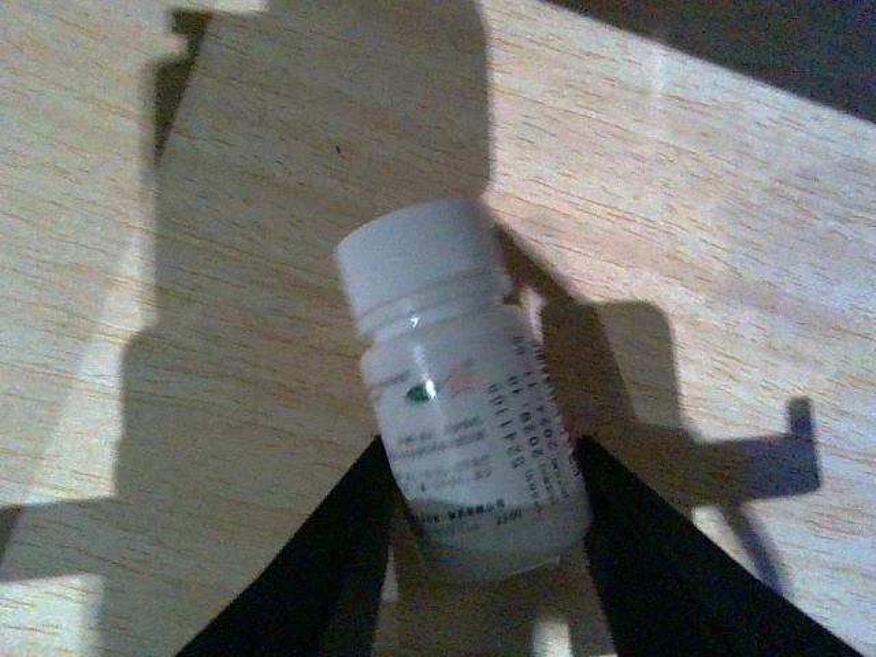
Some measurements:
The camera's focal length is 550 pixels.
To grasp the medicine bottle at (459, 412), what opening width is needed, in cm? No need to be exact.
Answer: 3 centimetres
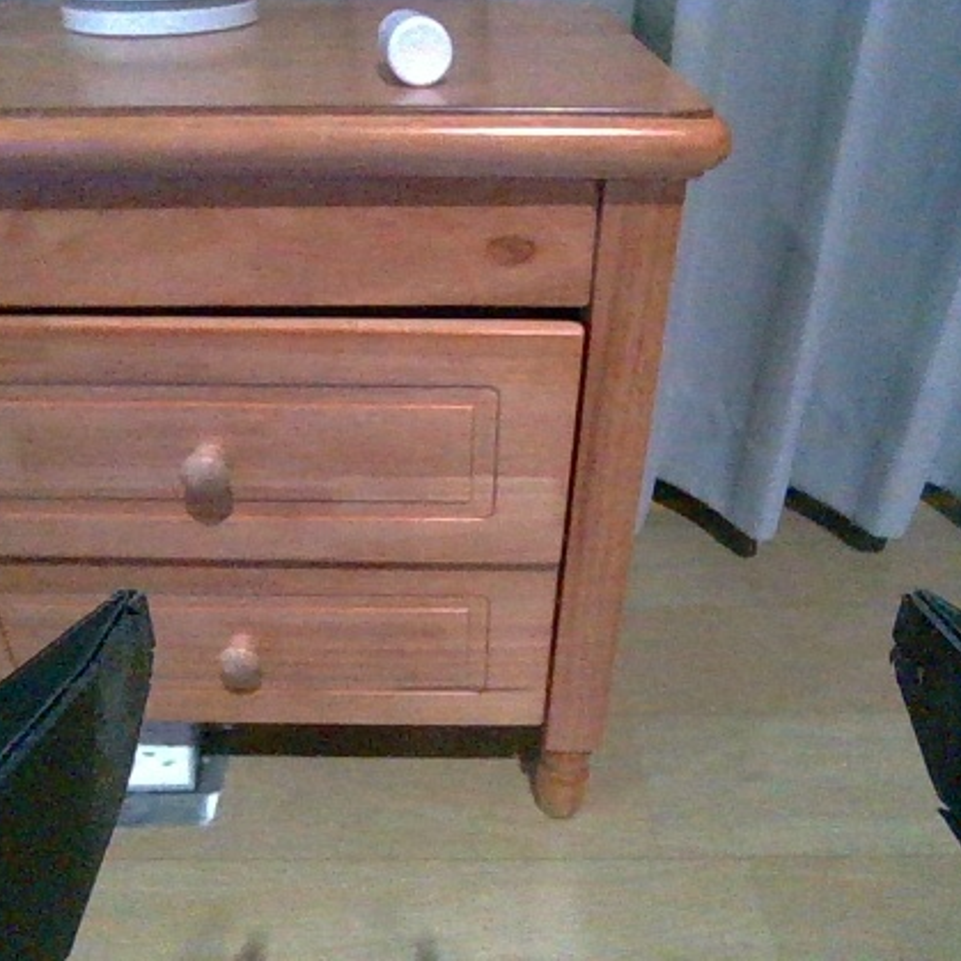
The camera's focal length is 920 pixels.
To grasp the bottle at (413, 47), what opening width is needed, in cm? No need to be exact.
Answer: 3 centimetres
